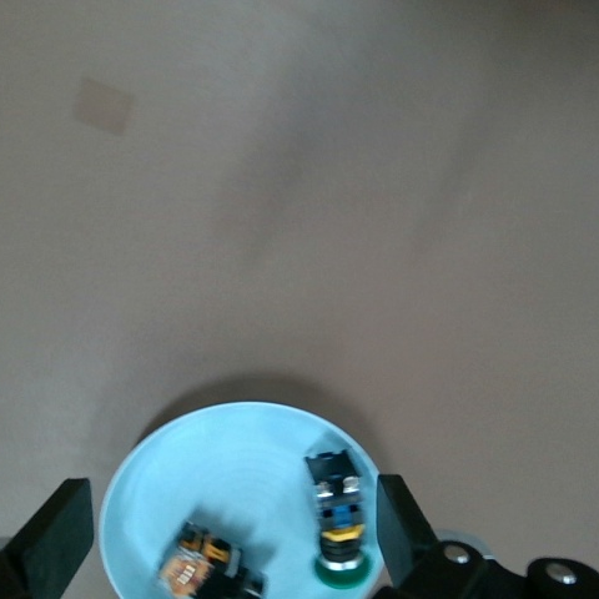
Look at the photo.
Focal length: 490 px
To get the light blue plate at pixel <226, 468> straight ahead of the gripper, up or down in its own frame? Down
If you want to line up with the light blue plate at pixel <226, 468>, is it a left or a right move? Left
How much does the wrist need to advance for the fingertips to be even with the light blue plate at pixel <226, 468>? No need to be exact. 0.15m
